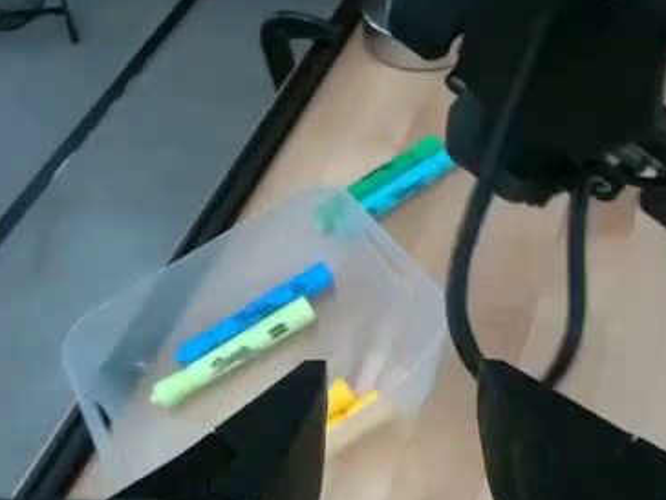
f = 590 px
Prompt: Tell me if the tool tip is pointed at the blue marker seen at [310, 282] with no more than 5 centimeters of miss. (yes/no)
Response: no

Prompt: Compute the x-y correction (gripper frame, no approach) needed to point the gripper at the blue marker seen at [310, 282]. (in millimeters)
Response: 31 millimeters to the left; 85 millimeters down

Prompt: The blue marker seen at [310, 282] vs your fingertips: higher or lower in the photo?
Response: higher

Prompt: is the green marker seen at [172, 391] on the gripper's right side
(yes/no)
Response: no

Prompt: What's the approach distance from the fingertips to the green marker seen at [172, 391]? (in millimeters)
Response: approx. 246 millimeters

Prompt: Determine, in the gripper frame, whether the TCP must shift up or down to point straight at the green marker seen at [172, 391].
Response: down

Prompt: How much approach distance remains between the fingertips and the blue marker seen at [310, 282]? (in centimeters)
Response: approx. 29.6 centimeters

